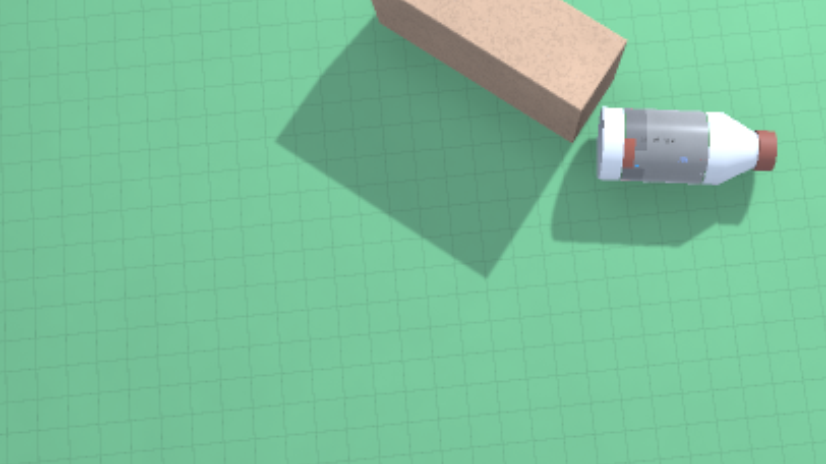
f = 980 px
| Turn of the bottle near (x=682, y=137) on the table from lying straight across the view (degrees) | 4 |
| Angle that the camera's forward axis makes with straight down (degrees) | 10 |
